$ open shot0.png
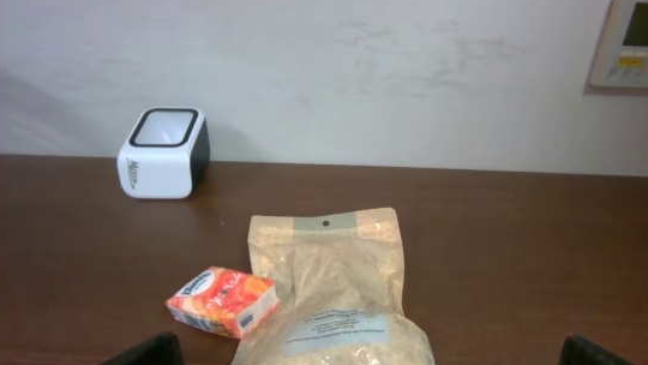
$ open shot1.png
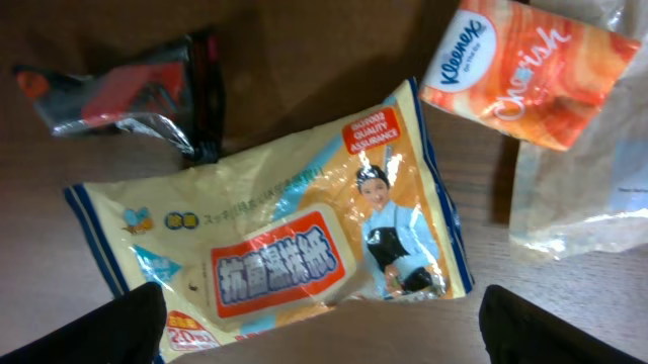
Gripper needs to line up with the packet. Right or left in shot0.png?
left
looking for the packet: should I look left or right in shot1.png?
right
